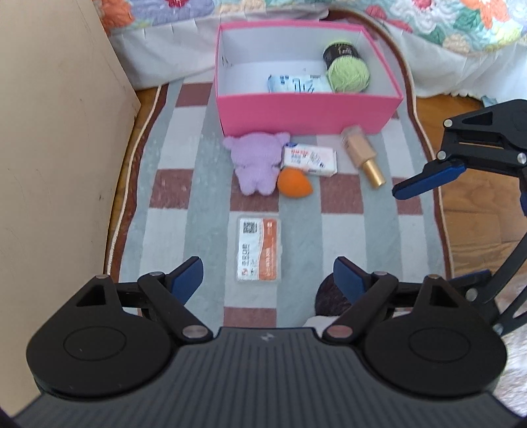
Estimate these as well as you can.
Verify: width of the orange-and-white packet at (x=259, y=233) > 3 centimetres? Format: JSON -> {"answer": true}
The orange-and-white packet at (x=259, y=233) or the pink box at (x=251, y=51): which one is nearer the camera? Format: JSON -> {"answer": "orange-and-white packet"}
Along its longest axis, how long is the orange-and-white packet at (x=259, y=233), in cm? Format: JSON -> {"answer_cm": 8.0}
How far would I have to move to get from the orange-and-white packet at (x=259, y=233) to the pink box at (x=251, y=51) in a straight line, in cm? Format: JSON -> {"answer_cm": 36.5}
